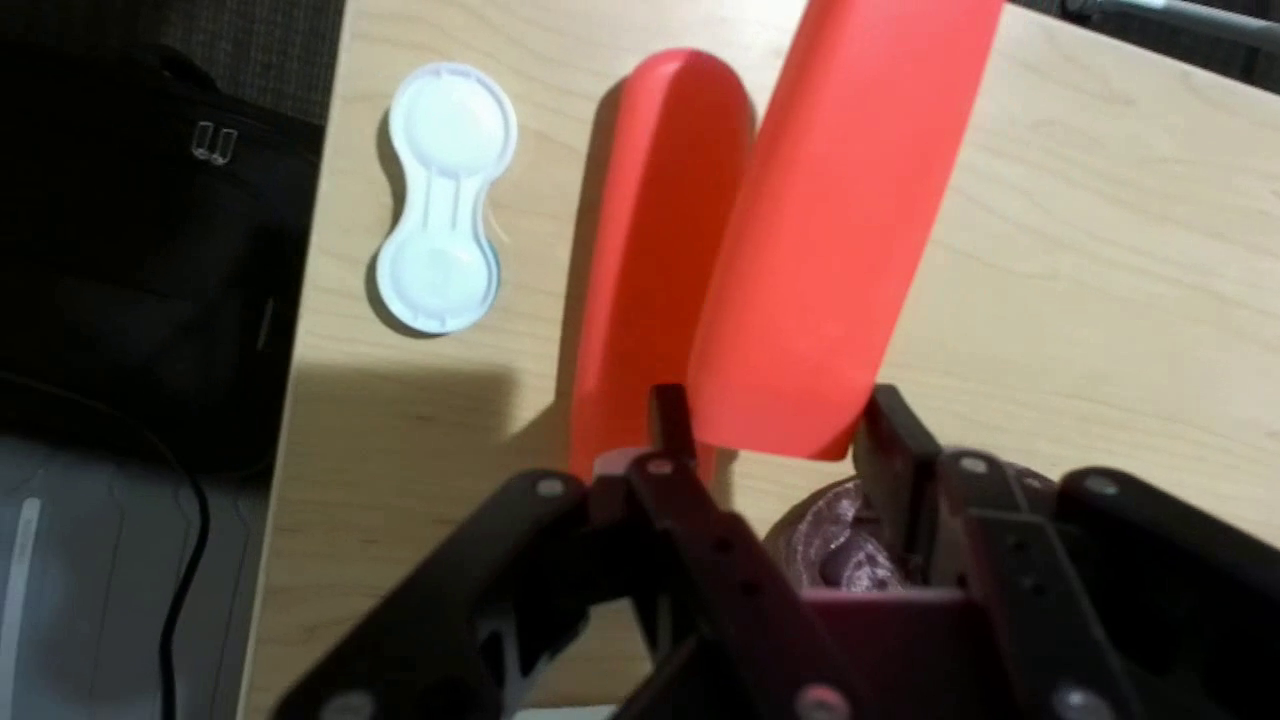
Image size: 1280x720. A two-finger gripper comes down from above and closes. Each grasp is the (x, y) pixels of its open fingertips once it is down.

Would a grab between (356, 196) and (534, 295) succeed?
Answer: Yes

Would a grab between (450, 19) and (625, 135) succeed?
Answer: No

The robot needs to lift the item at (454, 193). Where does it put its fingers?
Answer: [[335, 187], [560, 230]]

